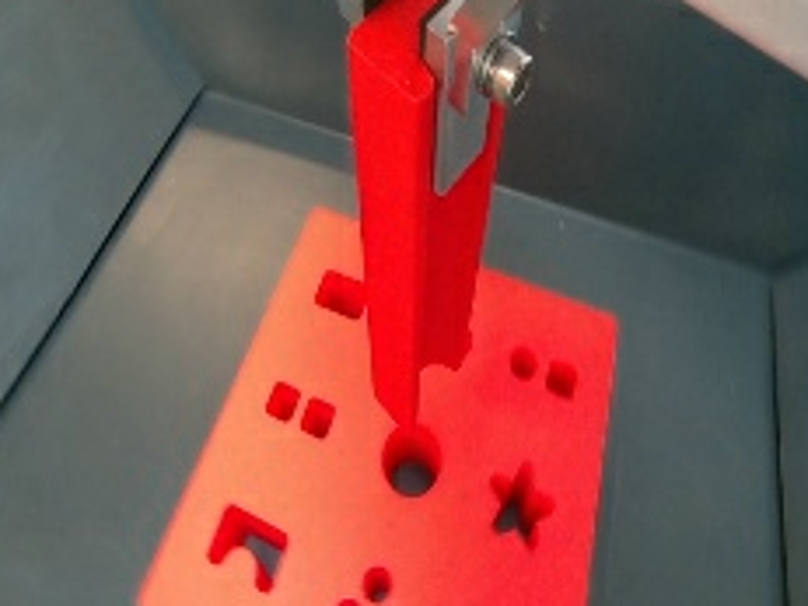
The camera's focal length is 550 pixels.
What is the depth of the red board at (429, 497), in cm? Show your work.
Actual size: about 22.7 cm
Edges: (217, 422), (590, 555)
Apparent size = sqrt((590 - 217)^2 + (555 - 422)^2) = 396 px
Depth = focal length * actual size / apparent size = 550 * 22.7 / 396 = 31.5 cm
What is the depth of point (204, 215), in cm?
48.2
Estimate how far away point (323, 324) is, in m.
0.372
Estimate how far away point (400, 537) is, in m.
0.307
